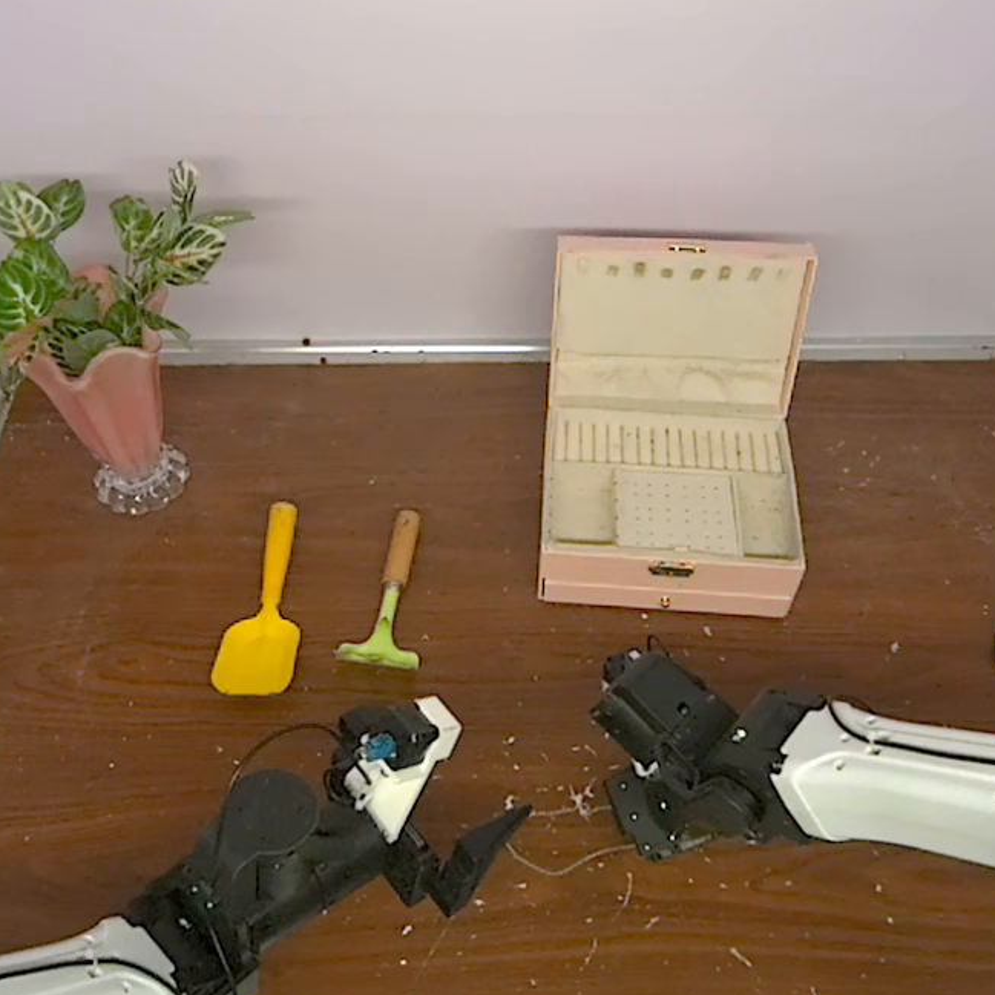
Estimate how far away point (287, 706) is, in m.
0.97
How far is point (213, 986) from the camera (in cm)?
63.4
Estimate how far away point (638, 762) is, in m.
0.73
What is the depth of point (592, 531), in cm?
102.9
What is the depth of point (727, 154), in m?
1.08
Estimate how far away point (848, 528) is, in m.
1.09
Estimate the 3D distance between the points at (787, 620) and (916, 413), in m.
0.33
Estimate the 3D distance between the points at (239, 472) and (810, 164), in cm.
64.3
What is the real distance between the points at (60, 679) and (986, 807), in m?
0.77
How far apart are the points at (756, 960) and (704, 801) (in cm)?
26.1
